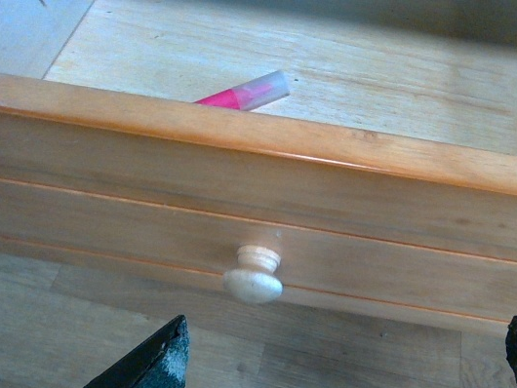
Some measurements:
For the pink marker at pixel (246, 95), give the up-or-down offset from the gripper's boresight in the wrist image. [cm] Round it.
up 3

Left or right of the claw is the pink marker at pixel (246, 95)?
left

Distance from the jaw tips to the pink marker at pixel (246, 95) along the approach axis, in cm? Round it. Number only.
18

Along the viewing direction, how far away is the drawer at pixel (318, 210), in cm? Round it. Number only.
12

